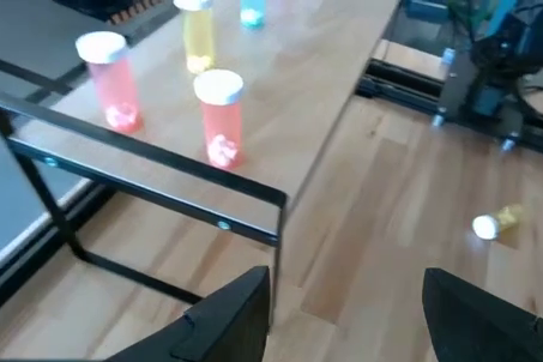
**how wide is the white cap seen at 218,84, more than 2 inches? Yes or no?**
no

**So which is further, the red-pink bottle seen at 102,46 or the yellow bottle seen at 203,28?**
the yellow bottle

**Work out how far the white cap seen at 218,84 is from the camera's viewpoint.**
0.224 meters

